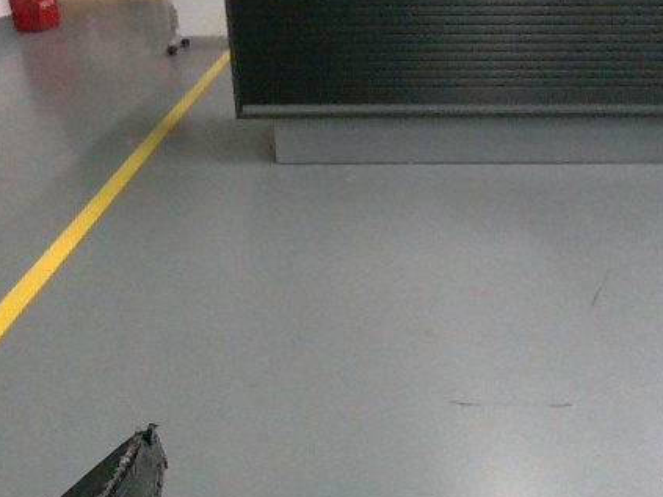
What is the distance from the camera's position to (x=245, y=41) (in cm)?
160.8

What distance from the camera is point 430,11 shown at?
1.56 metres

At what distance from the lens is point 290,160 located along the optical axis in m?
1.78

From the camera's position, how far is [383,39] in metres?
1.59

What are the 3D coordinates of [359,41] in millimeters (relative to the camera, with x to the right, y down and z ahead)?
(71, -512, 1591)

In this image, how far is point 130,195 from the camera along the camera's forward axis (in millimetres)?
1618

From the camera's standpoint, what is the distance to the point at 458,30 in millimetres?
1571

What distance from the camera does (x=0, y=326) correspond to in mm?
1106

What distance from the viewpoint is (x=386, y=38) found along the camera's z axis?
1.58m

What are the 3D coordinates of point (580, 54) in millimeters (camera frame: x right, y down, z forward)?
(626, -488, 1583)

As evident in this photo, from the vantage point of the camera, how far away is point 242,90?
1656 mm
